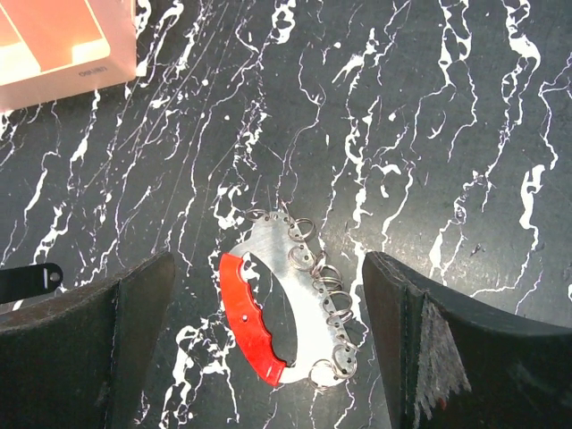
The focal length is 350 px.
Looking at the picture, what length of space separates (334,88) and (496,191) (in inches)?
6.45

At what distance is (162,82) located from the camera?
0.368 meters

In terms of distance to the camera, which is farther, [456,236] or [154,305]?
[456,236]

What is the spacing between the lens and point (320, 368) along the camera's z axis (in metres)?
0.281

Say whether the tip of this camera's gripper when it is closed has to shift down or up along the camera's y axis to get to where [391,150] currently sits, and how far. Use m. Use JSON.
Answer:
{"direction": "up", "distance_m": 0.075}

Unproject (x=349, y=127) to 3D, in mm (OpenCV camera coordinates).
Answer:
(56, -81, 314)

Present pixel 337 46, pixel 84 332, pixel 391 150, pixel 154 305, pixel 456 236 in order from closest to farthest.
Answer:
pixel 84 332
pixel 154 305
pixel 456 236
pixel 391 150
pixel 337 46

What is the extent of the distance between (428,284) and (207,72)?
1.080 feet

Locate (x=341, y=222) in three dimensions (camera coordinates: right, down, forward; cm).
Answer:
(4.7, 0.4, 30.0)

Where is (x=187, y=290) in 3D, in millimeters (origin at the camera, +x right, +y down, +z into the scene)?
(-91, 66, 321)

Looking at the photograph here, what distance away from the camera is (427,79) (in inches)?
12.05

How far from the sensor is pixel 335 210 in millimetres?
303

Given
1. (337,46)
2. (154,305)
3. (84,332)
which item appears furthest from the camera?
(337,46)

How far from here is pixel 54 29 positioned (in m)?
0.367

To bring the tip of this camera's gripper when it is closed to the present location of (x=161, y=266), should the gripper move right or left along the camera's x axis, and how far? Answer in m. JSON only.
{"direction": "left", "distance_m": 0.039}

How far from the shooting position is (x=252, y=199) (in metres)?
0.322

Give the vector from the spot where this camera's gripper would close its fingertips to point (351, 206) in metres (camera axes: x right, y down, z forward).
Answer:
(0.064, -0.027, 0.152)

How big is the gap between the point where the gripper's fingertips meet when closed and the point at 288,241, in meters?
0.157

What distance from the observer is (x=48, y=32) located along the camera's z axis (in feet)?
1.193

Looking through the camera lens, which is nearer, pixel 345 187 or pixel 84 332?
pixel 84 332

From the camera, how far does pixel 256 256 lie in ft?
1.025

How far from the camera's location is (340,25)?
33.4 cm

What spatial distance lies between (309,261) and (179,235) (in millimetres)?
127

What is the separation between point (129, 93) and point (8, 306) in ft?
0.838

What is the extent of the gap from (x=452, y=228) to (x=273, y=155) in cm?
16.6

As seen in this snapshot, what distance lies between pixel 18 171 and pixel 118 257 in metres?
0.171

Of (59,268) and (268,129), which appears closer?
(268,129)
